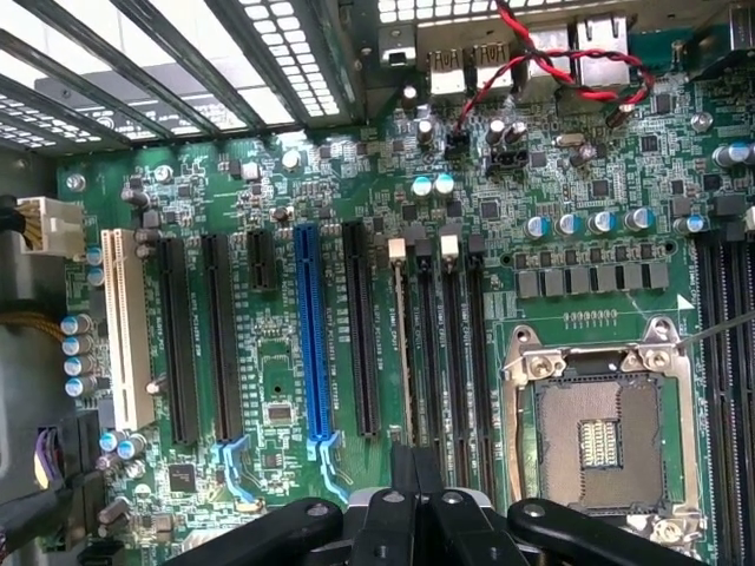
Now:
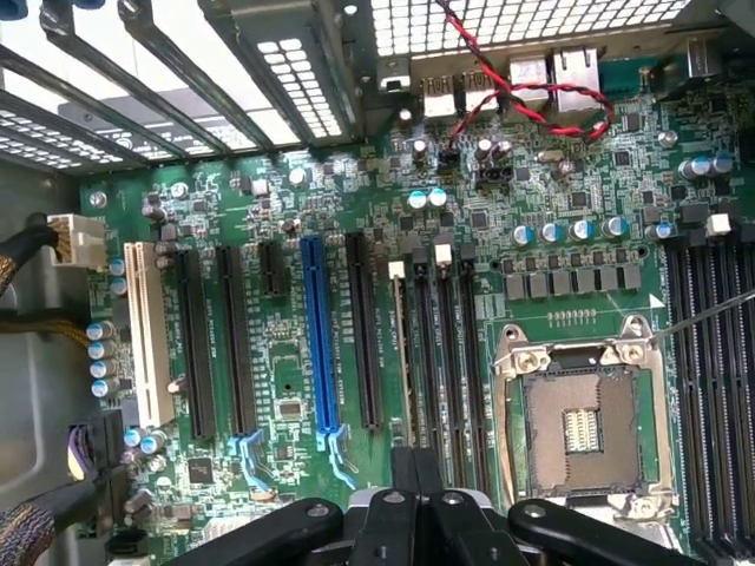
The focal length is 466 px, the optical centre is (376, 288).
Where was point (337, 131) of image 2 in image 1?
[335, 109]
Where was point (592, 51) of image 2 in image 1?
[621, 20]
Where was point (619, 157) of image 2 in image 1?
[646, 142]
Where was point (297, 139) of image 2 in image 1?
[292, 119]
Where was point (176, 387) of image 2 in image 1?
[156, 387]
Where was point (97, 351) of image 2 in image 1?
[71, 347]
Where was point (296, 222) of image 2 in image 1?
[289, 209]
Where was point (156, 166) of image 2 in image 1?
[139, 148]
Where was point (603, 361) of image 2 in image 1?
[624, 367]
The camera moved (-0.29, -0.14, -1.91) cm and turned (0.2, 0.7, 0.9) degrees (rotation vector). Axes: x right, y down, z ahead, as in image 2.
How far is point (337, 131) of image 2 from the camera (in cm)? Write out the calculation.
Same point in image 1: (335, 109)
Lens distortion: small
With the camera's turn undone = (335, 109) rotated by (-0.2, -0.7, -0.9) degrees = (327, 111)
Parallax in y = 111 − 131 = -20 px
Pixels from centre = 111 − 288 = -177 px
Depth = (focal length × move down − pixels from centre × move ahead) / parallax = (466 × (-0.14) − (-177) × (-1.91)) / (-20) = (-65.24 − 338.07) / (-20) = -403.31 / (-20) = 20.2 cm
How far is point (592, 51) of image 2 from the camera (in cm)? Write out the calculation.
Same point in image 1: (621, 20)
Lens distortion: small
With the camera's turn undone = (621, 20) rotated by (-0.2, -0.7, -0.9) degrees = (609, 20)
Parallax in y = 20 − 51 = -31 px
Pixels from centre = 20 − 288 = -268 px
Depth = (focal length × move down − pixels from centre × move ahead) / parallax = (466 × (-0.14) − (-268) × (-1.91)) / (-31) = (-65.24 − 511.88) / (-31) = -577.12 / (-31) = 18.6 cm
